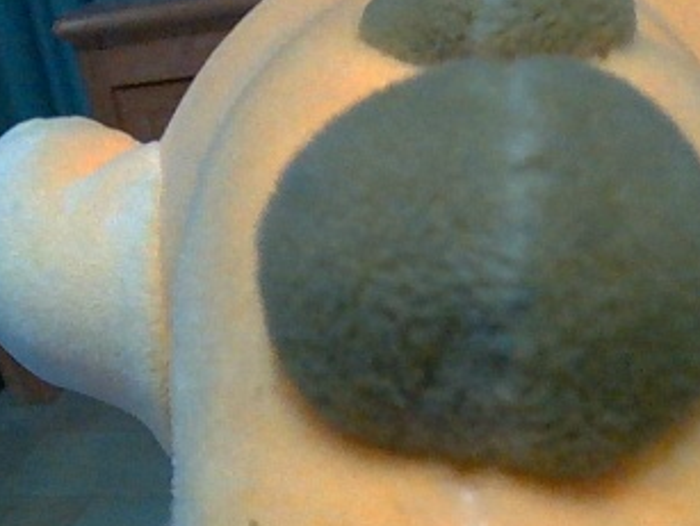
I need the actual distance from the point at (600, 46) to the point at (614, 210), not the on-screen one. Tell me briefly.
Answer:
My estimate is 1.7 cm.
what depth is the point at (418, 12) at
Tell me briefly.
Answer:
Around 7.7 cm.
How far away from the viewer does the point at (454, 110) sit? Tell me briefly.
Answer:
Estimated at 7.2 cm.
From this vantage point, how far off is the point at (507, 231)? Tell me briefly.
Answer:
6.6 cm, roughly.
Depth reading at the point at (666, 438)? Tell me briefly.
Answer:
The point at (666, 438) sits about 7.1 cm away.
